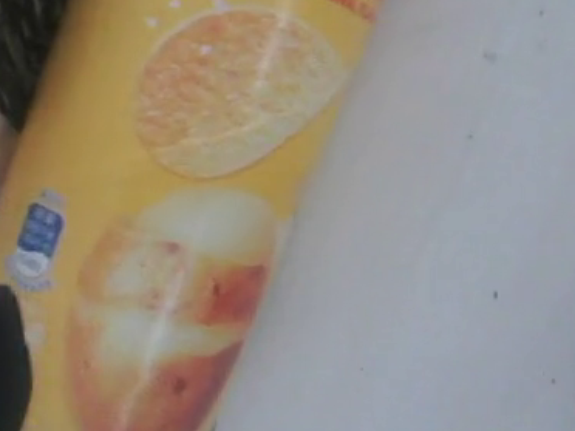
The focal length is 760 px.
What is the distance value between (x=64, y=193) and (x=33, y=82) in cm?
3.6

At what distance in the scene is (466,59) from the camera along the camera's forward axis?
215mm

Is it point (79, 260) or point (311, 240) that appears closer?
point (79, 260)

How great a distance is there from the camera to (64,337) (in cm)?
16.3

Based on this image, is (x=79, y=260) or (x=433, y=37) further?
(x=433, y=37)

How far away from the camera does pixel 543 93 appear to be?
0.212 m

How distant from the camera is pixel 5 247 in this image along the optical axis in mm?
169

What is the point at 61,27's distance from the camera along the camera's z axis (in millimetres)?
174

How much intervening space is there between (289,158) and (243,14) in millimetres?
34

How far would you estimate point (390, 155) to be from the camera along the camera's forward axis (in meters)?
0.220

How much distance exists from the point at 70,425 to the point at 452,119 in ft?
0.421

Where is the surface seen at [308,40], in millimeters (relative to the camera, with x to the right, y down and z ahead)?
(5, -38, 166)

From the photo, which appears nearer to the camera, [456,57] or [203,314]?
[203,314]

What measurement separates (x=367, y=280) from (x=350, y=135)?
0.043 metres

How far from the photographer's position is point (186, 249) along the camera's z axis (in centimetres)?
16.3

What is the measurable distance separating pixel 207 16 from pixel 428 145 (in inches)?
3.39

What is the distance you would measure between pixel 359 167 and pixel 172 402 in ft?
0.286

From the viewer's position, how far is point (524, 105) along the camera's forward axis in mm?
213

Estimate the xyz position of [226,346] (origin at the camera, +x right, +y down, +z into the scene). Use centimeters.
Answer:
(-1.4, 3.0, 17.7)

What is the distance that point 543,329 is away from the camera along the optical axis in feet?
0.705

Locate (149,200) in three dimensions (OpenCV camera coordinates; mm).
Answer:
(-29, -3, 159)
